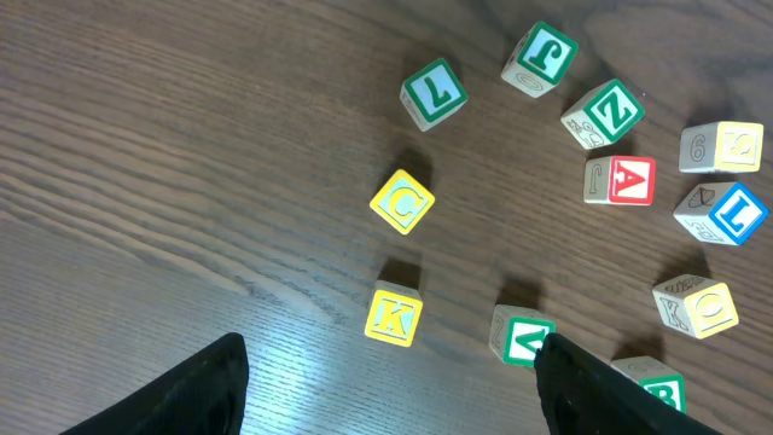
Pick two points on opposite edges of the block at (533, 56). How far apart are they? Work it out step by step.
Actual span ≈ 3.4 cm
Opposite edges: (516, 46), (563, 75)
Span in the image = √((563 - 516)² + (75 - 46)²) = 55 px
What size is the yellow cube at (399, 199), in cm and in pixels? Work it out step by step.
Actual span ≈ 2.9 cm
Opposite edges: (384, 186), (421, 218)
Span in the image = √((421 - 384)² + (218 - 186)²) = 49 px
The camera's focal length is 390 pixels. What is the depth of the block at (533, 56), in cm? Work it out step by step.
Depth = focal length · actual span / span in the image = 390 · 3.4 / 55 = 24.1 cm
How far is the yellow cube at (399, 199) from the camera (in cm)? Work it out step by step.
Depth = focal length · actual span / span in the image = 390 · 2.9 / 49 = 23.1 cm
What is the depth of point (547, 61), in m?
0.240
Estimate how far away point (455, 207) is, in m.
0.271
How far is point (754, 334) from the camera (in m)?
0.283
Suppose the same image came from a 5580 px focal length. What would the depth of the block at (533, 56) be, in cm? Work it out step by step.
Depth = focal length · actual span / span in the image = 5580 · 3.4 / 55 = 344.9 cm
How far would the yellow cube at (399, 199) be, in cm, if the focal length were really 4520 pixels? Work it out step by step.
Depth = focal length · actual span / span in the image = 4520 · 2.9 / 49 = 267.5 cm
